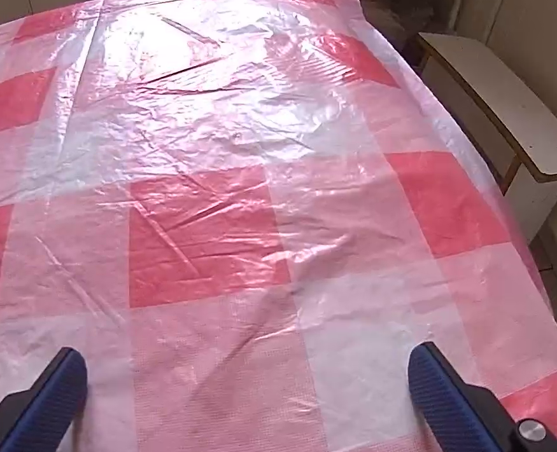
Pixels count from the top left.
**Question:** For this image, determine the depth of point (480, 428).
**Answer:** Approx. 6.9cm.

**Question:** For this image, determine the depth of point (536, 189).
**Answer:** Approx. 52.3cm.

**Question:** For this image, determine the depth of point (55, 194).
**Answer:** Approx. 14.8cm.

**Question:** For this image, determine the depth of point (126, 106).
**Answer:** Approx. 18.4cm.

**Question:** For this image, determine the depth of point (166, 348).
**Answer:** Approx. 11.5cm.

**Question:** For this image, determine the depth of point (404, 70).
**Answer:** Approx. 23.1cm.

